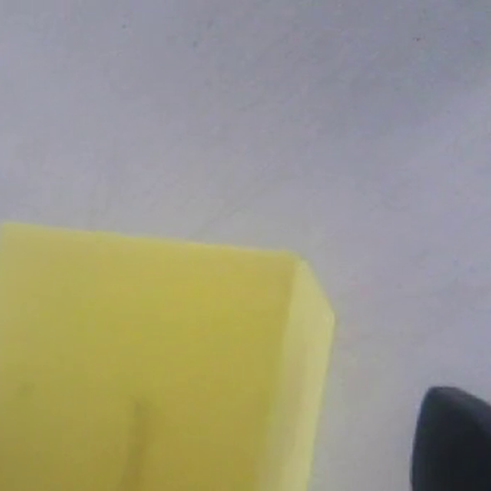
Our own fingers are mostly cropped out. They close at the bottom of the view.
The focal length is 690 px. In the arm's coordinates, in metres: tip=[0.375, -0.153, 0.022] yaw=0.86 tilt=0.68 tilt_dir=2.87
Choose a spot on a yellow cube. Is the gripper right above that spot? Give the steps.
Yellow cube: at (123, 360)
Where the gripper would land: (153, 473)
Gap right in the picture ≈ -0.003 m
Gap up in the picture ≈ 0.019 m
Picture right, in the arm's axes = (cos(yaw), sin(yaw)) = (cos(0.86), sin(0.86)) = (0.652, 0.758)
Picture up, in the arm's axes = (-sin(yaw), cos(yaw)) = (-0.758, 0.652)
Move = gap right · picture right + gap up · picture up = -0.003 · (0.652, 0.758) + 0.019 · (-0.758, 0.652) = (-0.016, 0.010) m
Goal = tip + move = (0.375, -0.153) + (-0.016, 0.010) = (0.359, -0.143) m
Length of the move = √((-0.016)² + 0.010²) = 0.019 m
Lined up (within 0.02 m)? 0.019 < 0.02, so yes
